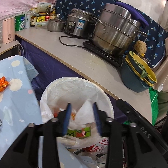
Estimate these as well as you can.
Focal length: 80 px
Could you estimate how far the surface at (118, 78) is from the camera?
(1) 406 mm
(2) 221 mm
1
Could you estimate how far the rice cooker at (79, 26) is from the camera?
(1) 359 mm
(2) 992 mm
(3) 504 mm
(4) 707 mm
3
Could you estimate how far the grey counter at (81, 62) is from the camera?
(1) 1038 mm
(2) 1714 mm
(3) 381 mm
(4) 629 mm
3
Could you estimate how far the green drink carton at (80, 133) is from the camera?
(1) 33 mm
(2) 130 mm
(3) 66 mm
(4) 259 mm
4
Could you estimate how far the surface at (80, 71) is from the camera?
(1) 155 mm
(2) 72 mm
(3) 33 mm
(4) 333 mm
4
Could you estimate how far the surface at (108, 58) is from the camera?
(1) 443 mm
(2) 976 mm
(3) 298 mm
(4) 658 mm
1
